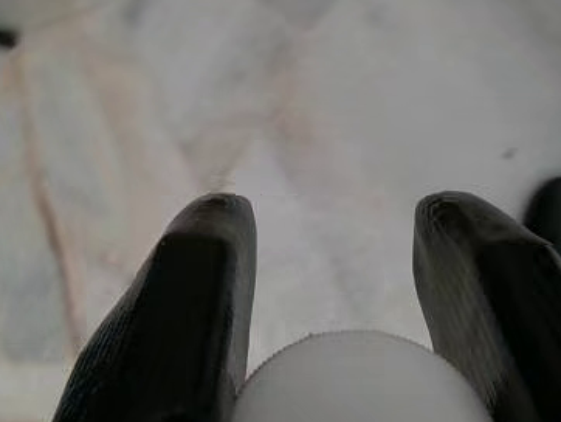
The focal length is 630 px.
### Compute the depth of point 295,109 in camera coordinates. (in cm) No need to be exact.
67

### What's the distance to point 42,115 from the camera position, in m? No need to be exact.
0.77

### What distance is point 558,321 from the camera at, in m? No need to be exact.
0.06

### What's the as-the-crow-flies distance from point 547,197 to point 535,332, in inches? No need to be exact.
23

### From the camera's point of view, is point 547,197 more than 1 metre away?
Nope.

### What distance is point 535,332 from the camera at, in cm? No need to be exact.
6

